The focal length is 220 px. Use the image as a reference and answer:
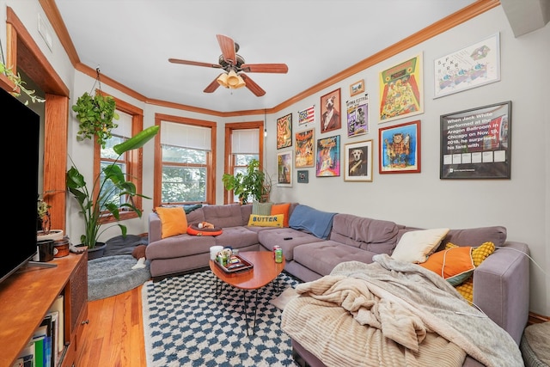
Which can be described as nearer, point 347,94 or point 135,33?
point 135,33

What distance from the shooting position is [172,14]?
2055mm

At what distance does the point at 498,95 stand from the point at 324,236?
2.23 metres

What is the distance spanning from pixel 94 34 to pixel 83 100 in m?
0.88

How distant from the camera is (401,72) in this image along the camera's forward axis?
2.52 m

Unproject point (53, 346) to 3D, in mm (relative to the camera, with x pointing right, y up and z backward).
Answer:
(-1053, -777, -1068)

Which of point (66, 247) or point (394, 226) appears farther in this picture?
point (394, 226)

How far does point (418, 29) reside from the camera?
2293 millimetres

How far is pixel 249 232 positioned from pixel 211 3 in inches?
106

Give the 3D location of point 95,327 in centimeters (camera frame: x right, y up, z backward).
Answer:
(-146, -117, -183)

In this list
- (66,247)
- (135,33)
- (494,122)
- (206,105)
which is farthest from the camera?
(206,105)

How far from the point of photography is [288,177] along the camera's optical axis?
4.30 metres

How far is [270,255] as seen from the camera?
255cm

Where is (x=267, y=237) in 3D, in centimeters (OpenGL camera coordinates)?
(-10, -77, -318)

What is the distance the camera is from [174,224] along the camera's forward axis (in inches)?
121

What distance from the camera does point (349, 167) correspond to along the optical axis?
315cm

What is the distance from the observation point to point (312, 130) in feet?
12.3

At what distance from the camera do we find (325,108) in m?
3.49

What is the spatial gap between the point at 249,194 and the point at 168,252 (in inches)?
73.1

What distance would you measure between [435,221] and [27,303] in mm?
2976

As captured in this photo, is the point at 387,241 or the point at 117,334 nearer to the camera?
the point at 117,334

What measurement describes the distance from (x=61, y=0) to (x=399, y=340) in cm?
349

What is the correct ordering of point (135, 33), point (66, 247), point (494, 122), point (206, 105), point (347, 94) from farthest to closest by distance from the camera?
point (206, 105)
point (347, 94)
point (135, 33)
point (494, 122)
point (66, 247)
